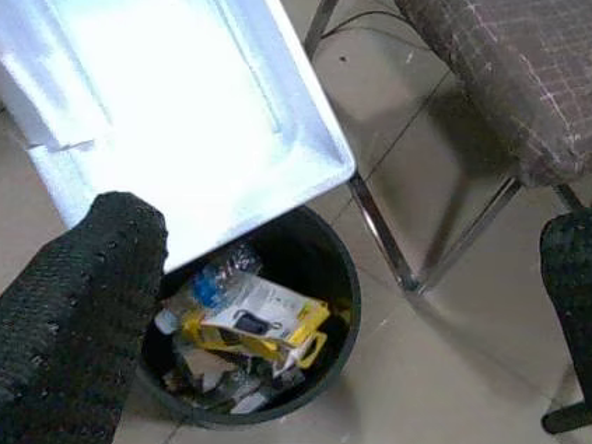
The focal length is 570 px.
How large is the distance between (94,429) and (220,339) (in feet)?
2.002

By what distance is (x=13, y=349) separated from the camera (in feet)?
0.210

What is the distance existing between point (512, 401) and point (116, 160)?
0.702 m

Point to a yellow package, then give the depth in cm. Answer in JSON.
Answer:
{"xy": [268, 325], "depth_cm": 65.5}

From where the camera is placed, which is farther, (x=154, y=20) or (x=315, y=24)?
(x=315, y=24)

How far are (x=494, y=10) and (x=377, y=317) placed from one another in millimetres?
459

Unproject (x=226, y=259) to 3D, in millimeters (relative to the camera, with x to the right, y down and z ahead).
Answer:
(-85, 45, 705)

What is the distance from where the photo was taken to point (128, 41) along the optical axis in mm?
295

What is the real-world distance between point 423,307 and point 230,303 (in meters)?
0.318

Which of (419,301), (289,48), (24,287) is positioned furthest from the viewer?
(419,301)

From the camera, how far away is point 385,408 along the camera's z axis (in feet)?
2.578

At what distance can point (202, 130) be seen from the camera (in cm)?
31.5

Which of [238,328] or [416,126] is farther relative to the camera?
[416,126]

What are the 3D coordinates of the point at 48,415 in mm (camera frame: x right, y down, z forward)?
(-27, 21, 65)

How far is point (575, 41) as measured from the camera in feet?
1.813

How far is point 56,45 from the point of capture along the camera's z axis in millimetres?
283

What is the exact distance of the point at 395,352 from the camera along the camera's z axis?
820mm

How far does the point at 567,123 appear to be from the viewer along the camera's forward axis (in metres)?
0.507
